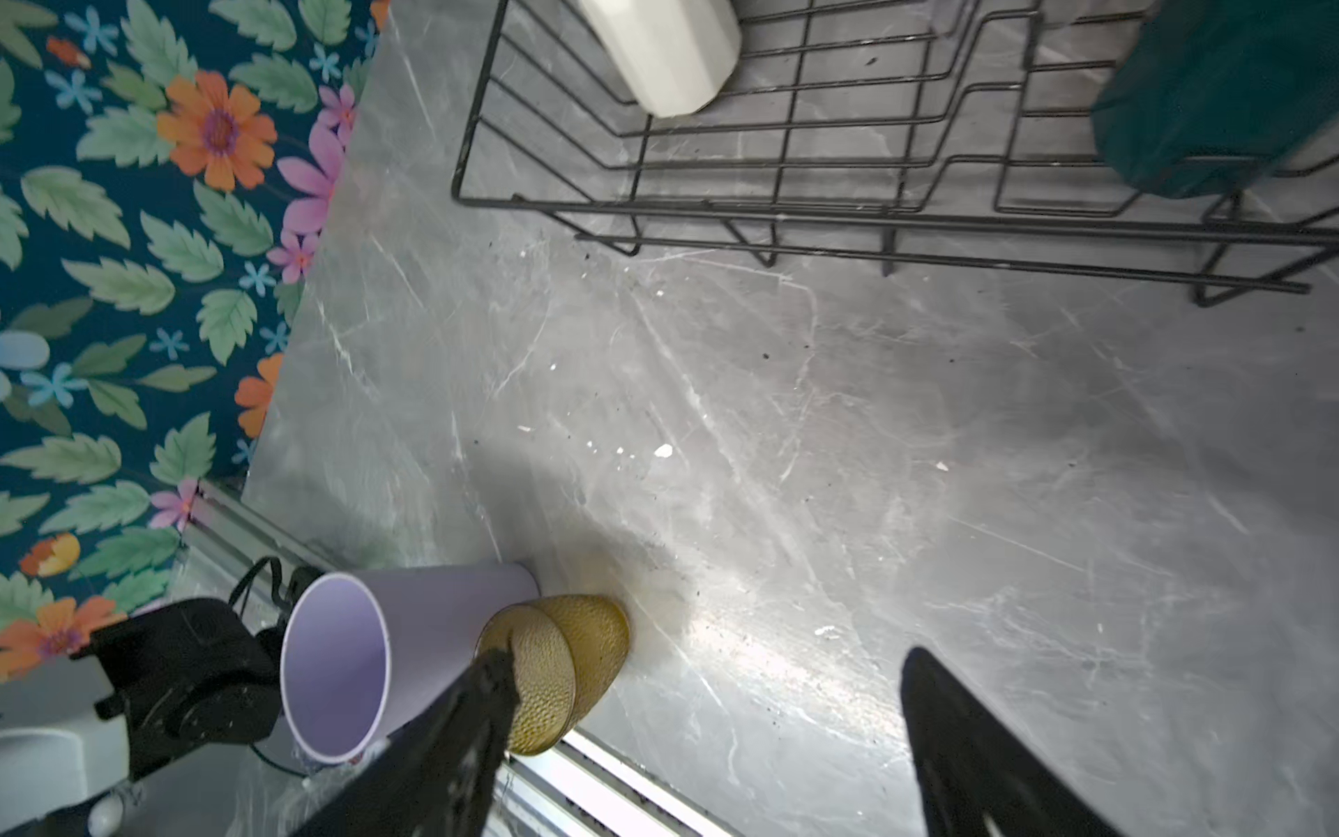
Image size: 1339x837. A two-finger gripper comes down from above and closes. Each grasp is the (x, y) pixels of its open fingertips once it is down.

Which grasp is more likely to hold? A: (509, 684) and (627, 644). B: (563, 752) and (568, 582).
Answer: B

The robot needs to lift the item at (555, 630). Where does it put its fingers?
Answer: [[552, 575], [582, 747]]

